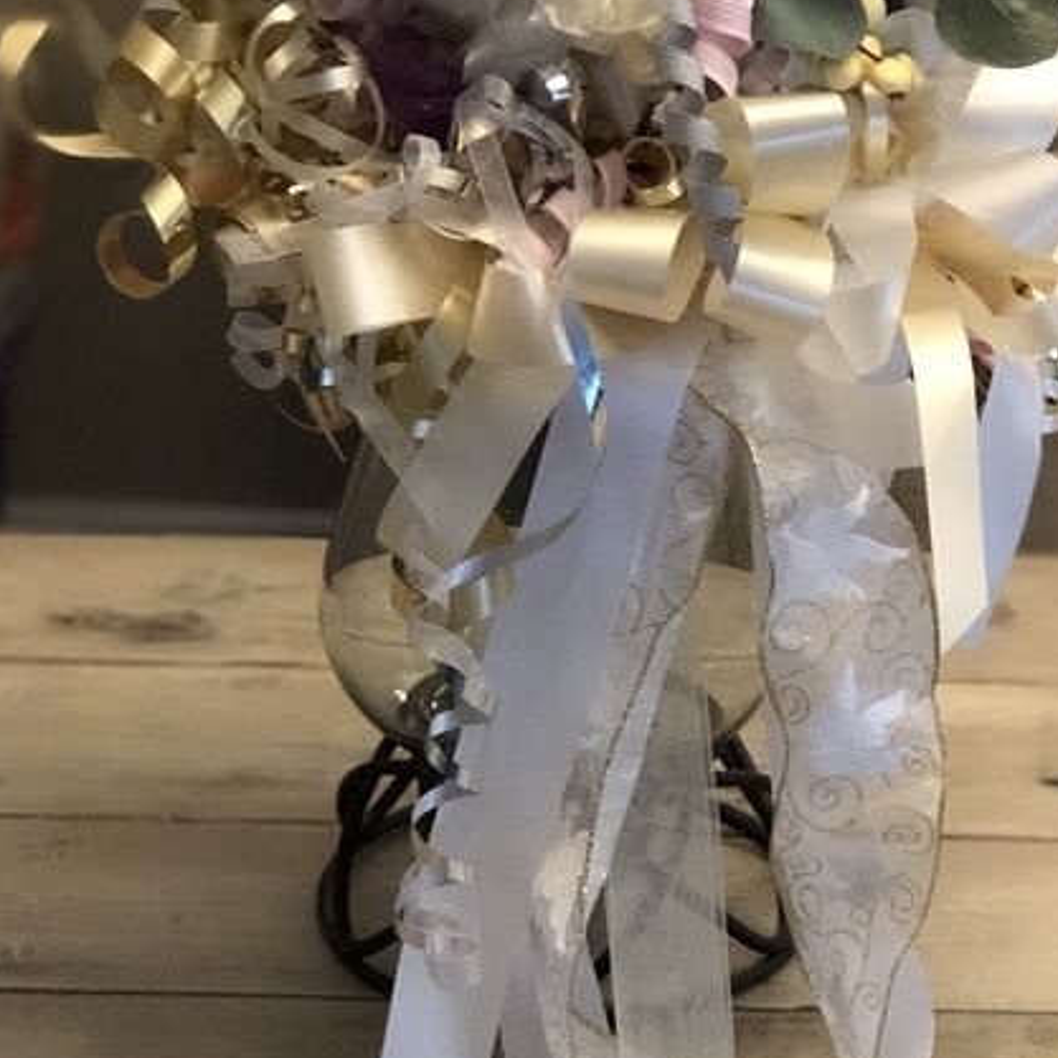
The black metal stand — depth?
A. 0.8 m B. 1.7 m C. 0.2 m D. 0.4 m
B
